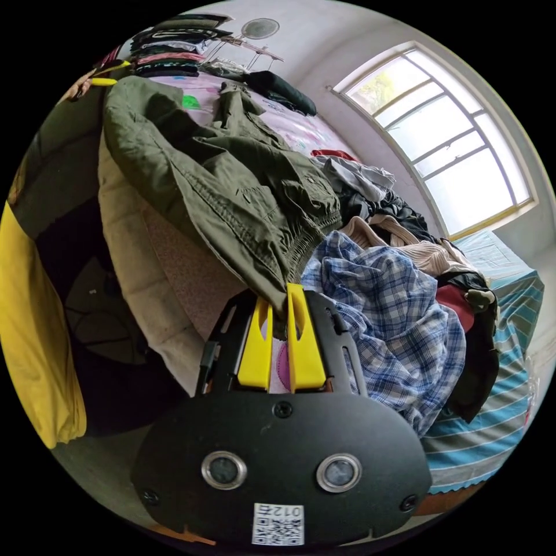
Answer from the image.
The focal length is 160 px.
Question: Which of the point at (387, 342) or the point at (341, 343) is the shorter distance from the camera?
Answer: The point at (341, 343).

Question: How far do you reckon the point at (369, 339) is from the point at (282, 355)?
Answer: About 0.141 metres.

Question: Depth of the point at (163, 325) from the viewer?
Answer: About 0.162 metres.

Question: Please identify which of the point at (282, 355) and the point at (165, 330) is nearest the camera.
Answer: The point at (165, 330).

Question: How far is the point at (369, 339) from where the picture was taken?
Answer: About 0.227 metres.

